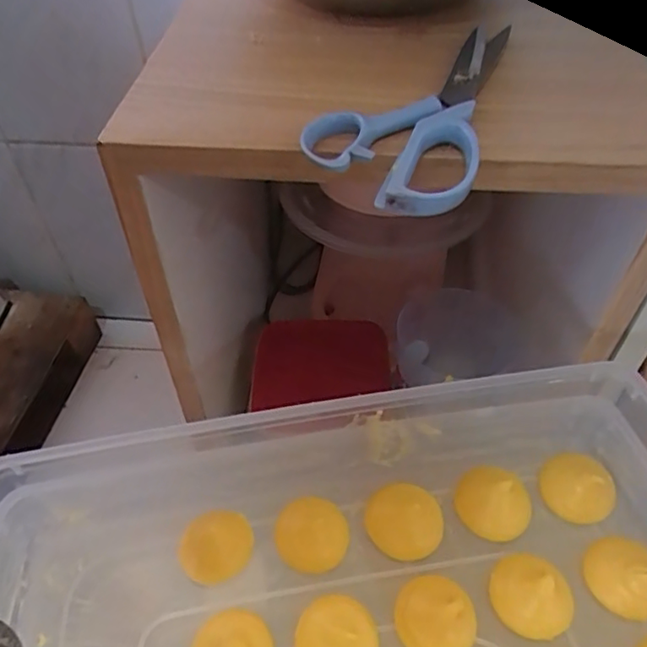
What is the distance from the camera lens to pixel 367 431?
1.088 ft

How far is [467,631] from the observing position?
0.938 feet

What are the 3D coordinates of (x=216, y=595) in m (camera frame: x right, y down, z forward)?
(-0.057, 0.146, 0.309)

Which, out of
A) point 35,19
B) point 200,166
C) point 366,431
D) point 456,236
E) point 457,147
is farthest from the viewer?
point 35,19

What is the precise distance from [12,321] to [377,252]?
834 mm

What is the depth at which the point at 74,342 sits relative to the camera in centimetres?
108.2

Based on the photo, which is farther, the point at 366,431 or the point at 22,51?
the point at 22,51

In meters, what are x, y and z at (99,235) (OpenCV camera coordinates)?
(-0.401, -0.158, 1.030)

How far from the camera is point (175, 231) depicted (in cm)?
43.0

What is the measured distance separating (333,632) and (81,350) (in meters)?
0.954

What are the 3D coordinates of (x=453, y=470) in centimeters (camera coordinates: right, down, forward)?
(8.2, 9.3, 36.3)

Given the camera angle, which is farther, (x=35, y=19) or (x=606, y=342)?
(x=35, y=19)

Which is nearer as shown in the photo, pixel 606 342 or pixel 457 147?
pixel 457 147

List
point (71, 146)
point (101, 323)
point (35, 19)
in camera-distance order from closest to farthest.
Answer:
point (35, 19) → point (71, 146) → point (101, 323)

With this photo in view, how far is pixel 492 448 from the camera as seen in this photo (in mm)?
354

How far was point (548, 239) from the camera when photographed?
450 mm

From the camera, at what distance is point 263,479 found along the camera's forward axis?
0.343m

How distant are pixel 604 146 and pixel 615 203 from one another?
0.434 ft

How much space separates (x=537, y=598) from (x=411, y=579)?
63 millimetres

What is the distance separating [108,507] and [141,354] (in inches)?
31.77

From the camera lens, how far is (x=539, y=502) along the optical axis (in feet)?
1.088

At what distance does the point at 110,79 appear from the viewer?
2.859 feet

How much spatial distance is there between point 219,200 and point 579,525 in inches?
13.02
